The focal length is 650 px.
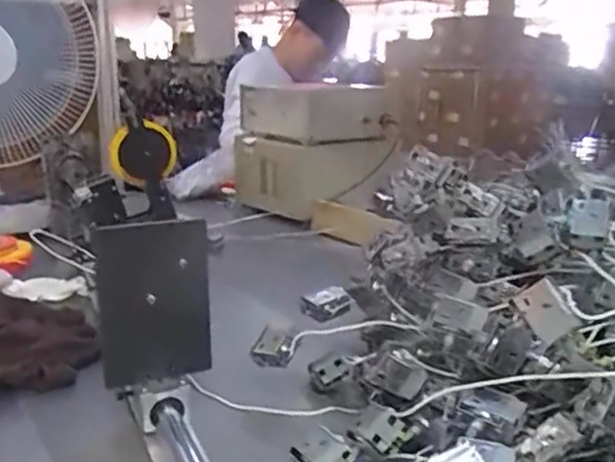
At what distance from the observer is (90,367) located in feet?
2.35

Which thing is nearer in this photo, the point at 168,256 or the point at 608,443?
the point at 608,443

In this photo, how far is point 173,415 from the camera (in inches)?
22.65

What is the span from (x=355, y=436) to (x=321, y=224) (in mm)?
819

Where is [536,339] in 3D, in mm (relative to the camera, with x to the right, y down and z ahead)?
(175, 83, 495)

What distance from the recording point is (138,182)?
0.98 meters

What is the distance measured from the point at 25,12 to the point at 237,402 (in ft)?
3.26

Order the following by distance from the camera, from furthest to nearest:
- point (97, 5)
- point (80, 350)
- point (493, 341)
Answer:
point (97, 5), point (80, 350), point (493, 341)

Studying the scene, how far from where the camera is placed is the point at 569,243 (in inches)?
22.35

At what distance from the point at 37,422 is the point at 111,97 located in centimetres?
107.7

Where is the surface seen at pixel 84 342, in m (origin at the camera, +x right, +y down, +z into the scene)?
(-0.258, 0.128, 0.748)

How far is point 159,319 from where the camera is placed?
578mm

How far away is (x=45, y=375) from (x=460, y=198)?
470 mm

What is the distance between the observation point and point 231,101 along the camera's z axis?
200.4cm

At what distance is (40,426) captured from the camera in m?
0.60

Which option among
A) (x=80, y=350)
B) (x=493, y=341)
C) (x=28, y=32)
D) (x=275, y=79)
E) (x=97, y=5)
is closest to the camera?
(x=493, y=341)

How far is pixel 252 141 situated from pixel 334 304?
31.84 inches

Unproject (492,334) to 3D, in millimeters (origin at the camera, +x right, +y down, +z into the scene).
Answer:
(154, 86, 540)

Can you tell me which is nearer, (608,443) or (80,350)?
(608,443)

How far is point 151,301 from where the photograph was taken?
1.909ft

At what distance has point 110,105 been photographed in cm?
154.2

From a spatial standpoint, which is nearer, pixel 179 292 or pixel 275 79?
pixel 179 292

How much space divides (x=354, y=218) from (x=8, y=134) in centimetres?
71.4
